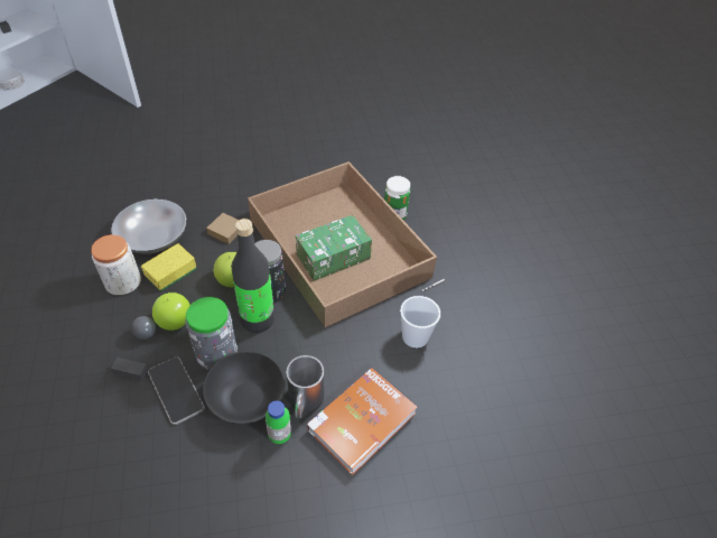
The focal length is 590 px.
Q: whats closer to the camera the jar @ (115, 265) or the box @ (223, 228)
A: The jar
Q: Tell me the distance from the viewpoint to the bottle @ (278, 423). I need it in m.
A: 1.08 meters
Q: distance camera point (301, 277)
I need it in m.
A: 1.33 meters
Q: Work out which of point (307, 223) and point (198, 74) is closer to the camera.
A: Point (307, 223)
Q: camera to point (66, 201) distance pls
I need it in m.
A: 1.55 meters
